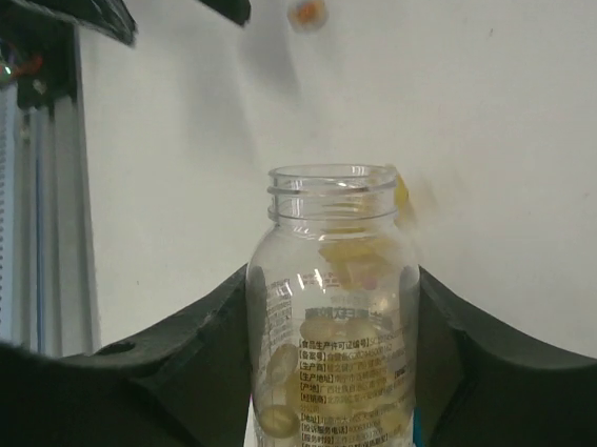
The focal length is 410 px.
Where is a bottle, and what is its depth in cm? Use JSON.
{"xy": [333, 273], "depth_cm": 10.6}
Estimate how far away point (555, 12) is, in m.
0.357
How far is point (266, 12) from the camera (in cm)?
43.7
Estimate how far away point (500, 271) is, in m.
0.290
